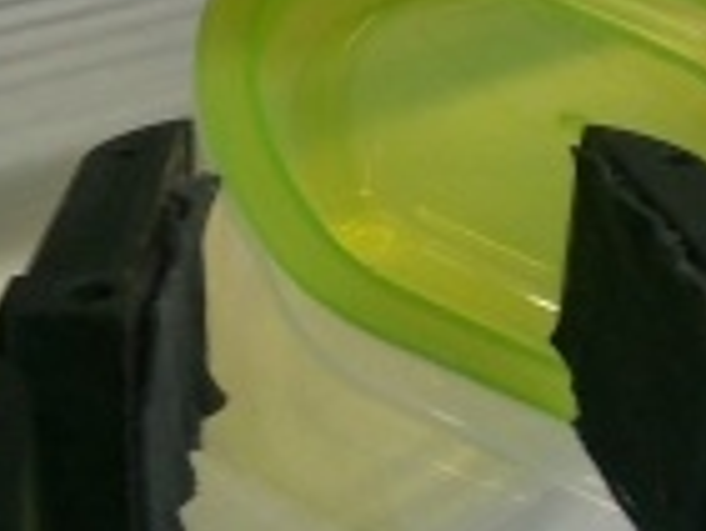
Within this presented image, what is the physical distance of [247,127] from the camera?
12.9 cm

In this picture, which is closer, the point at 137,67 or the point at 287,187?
the point at 287,187

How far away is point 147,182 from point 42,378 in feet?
0.08

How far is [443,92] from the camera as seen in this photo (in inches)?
6.52

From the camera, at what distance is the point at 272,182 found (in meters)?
0.13

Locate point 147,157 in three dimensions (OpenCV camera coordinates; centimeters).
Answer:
(-1.9, -1.0, 9.8)

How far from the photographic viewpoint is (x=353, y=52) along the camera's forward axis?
160 mm

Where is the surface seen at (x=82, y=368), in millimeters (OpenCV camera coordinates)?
(-19, 7, 75)

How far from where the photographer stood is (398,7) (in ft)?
0.55

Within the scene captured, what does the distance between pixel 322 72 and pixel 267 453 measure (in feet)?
0.20

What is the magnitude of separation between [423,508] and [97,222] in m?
0.10

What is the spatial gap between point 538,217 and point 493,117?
0.02 m

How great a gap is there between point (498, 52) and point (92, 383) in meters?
0.11

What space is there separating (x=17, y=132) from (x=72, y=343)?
13.5 centimetres

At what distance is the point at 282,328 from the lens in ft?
0.62

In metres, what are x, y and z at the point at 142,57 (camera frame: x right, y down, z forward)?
(-0.044, -0.044, 0.223)

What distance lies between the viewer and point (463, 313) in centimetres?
12.4

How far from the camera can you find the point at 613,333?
9.7 centimetres

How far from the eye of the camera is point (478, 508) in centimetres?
17.9
